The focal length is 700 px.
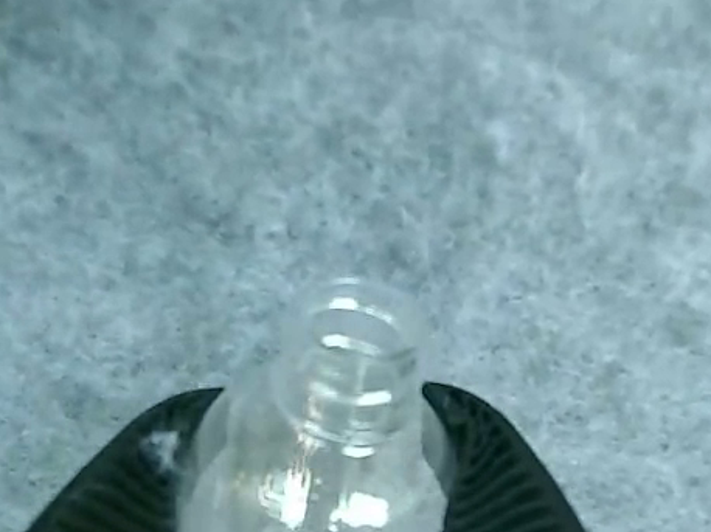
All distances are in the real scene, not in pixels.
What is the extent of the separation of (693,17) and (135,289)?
100mm

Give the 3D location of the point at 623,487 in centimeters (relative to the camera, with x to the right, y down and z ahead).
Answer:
(5.3, 4.4, 14.0)

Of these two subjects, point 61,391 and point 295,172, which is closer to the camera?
point 295,172

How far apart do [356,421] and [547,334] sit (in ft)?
0.122

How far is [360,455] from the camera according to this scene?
116 millimetres

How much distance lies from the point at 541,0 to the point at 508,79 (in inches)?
0.45

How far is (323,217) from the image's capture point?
0.117m

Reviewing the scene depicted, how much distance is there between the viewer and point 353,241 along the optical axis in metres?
0.119

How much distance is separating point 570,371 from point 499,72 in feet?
0.184

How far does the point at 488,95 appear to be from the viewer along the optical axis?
10.5 cm

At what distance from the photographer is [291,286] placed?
0.407ft

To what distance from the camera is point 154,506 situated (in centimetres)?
9.2

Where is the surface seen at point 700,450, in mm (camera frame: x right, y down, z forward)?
(65, 35, 133)

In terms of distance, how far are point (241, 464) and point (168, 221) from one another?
0.043 m

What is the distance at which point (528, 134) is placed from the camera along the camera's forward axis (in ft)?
0.352

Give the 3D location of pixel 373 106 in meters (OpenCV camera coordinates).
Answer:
(0.003, -0.025, 0.108)

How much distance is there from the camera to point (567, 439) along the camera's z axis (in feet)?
0.444

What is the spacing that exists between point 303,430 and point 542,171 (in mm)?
58

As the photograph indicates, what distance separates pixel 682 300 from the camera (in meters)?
0.118

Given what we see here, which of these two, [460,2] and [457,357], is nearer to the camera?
[460,2]

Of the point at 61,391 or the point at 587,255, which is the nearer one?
the point at 587,255
